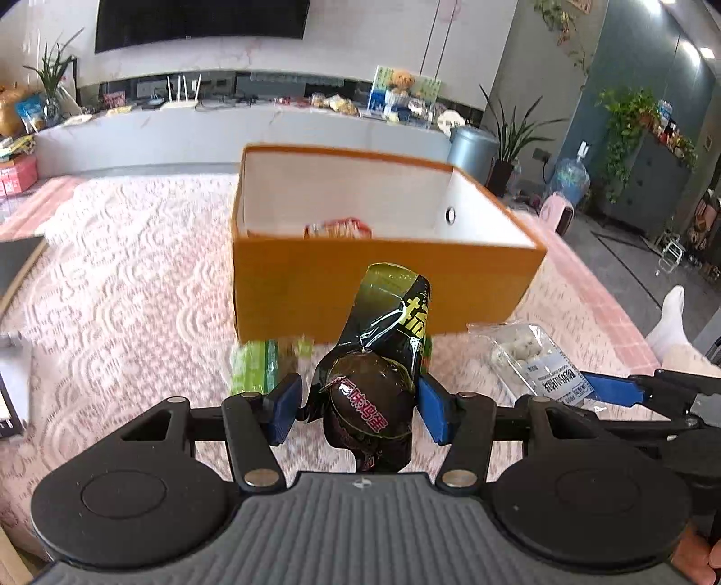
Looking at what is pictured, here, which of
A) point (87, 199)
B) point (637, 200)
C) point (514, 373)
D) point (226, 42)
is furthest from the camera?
point (637, 200)

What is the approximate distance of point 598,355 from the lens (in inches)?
14.66

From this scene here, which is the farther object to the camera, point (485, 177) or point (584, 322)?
point (485, 177)

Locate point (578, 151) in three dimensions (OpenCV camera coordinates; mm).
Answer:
(1582, -1090, 1902)

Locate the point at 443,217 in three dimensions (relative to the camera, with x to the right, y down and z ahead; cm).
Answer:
(11.9, -12.2, 47.3)

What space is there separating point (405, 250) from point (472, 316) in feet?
0.425

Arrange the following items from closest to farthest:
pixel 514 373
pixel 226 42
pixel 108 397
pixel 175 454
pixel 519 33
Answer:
pixel 175 454, pixel 514 373, pixel 108 397, pixel 226 42, pixel 519 33

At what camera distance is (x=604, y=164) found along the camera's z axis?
78.99 inches

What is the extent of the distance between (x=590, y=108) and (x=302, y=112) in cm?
205.5

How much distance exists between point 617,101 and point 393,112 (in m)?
1.766

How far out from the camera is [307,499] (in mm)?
55

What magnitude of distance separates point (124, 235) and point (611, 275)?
212.7 cm

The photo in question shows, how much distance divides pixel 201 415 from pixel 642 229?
355.8 centimetres

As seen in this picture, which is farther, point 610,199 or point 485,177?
point 610,199

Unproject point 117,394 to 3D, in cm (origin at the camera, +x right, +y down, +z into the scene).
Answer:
(-20.0, 7.7, 21.4)

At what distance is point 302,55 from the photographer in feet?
4.617

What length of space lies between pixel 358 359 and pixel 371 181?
1.104ft

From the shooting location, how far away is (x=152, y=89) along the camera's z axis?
1306mm

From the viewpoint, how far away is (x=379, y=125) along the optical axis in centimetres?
154.2

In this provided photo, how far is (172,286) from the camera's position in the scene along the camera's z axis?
31.5 cm

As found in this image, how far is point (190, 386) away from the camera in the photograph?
24.1 cm

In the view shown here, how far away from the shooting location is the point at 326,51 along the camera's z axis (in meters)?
1.414

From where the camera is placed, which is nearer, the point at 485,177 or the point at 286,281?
the point at 286,281
